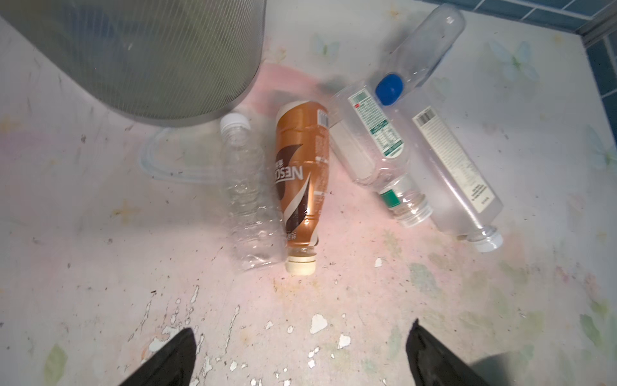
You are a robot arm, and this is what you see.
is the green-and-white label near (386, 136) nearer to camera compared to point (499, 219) yes
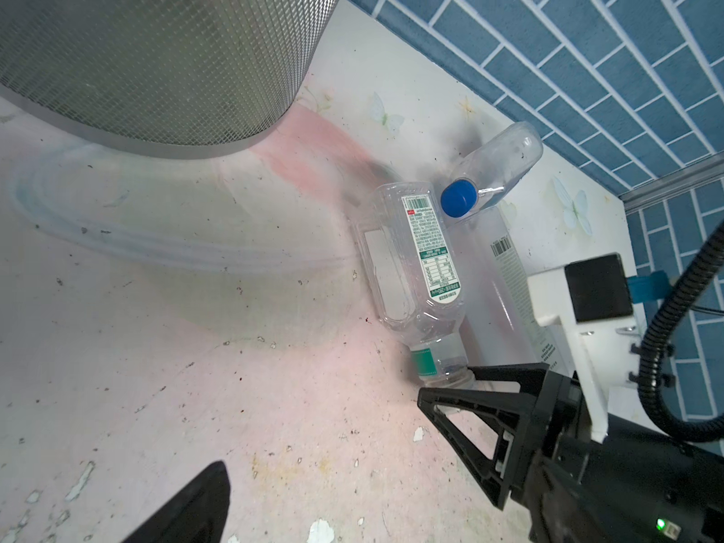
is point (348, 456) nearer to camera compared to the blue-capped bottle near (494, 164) yes
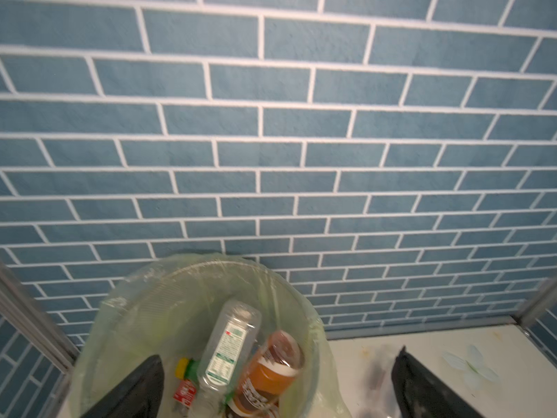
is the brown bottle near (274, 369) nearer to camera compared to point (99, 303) yes
